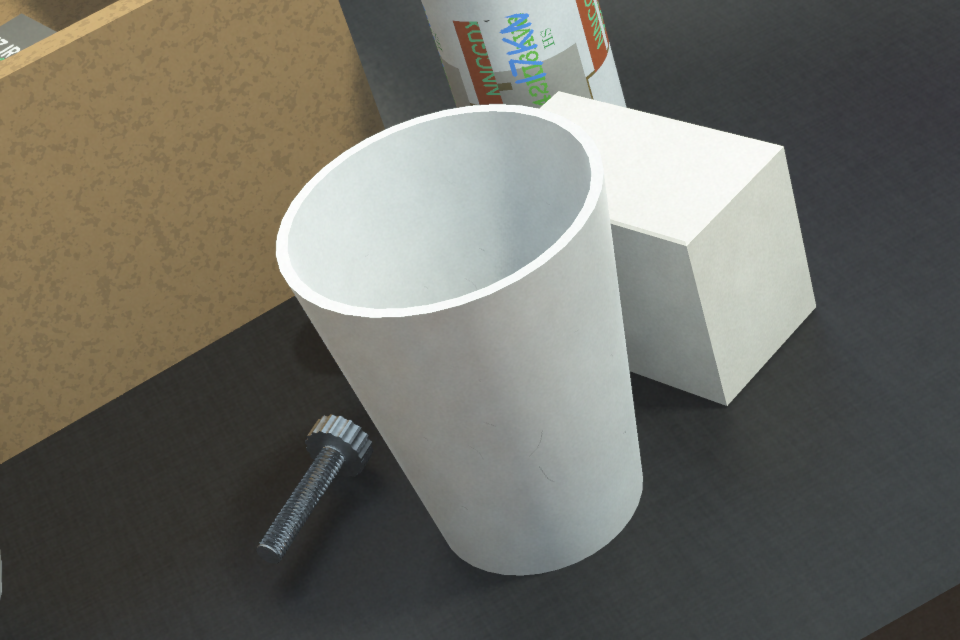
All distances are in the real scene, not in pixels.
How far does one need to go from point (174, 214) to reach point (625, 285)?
0.156m

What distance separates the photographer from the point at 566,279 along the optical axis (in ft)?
1.461

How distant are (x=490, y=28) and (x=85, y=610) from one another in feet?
0.689

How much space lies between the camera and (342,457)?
55.1 cm

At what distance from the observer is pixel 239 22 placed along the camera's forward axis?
0.579 m

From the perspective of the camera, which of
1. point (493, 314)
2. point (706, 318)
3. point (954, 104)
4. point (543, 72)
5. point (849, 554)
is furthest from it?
point (954, 104)

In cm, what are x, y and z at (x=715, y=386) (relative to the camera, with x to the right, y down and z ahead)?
(6.7, 1.9, 53.5)

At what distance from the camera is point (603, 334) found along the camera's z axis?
46.9 cm

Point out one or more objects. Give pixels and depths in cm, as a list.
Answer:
- bolt [331,459]: 54.9 cm

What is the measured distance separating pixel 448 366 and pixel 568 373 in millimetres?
33

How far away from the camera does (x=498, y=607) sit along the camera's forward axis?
503 mm

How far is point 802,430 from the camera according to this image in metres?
0.523

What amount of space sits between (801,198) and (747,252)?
3.38 inches

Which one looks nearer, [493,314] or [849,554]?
[493,314]

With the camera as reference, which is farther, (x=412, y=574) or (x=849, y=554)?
(x=412, y=574)

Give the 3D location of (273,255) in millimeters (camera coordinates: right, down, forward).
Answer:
(-69, -21, 624)

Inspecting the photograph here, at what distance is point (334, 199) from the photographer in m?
0.494

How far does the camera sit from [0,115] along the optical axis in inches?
21.82
